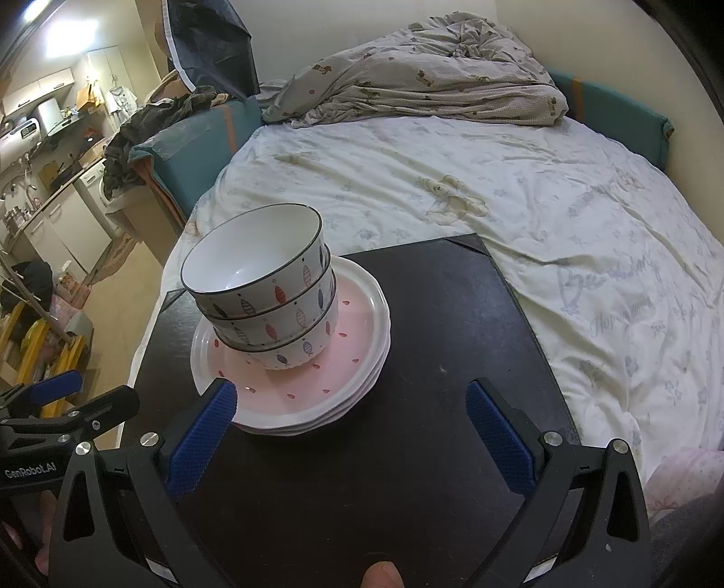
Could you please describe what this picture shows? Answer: A gripper is held over a dark board on a bed, where stacked bowls sit on pink and white plates, with a kitchen area in the background at the left.
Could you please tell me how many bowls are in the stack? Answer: There are three bowls in the stack.
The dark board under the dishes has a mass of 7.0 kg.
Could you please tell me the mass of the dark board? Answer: 7.0 kg
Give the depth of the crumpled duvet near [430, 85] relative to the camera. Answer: Estimated at 73.7 centimeters.
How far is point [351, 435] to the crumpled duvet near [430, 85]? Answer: I'd say 105.5 centimeters.
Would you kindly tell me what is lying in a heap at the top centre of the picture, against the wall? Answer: It is a crumpled, patterned duvet.
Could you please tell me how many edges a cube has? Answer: Twelve edges
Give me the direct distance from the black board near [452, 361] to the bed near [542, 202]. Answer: Roughly 32.3 centimeters in a straight line.
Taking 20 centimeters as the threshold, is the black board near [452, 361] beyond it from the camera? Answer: Yes
